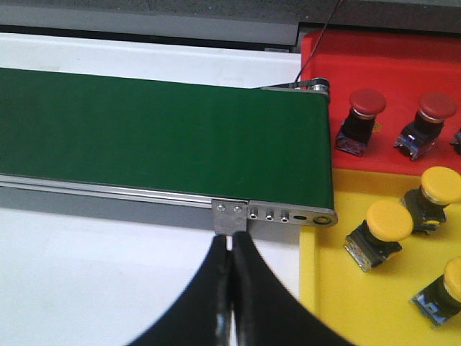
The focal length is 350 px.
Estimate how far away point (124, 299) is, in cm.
33.7
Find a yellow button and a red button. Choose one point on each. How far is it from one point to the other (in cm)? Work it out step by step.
Yellow button: pixel (390, 220), depth ≈ 29.5 cm
Red button: pixel (367, 101), depth ≈ 37.8 cm
Gap in the image plane ≈ 11.5 cm
Depth gap = 37.8 - 29.5 = 8.3 cm
Distance = √(gap in the image plane² + depth gap²) = √(11.5² + 8.3²) = 14.2 cm
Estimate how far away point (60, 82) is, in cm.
41.9
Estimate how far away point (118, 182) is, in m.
0.333
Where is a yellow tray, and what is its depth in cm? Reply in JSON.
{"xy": [367, 306], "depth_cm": 32.5}
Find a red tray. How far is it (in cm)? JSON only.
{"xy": [405, 66], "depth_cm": 52.4}
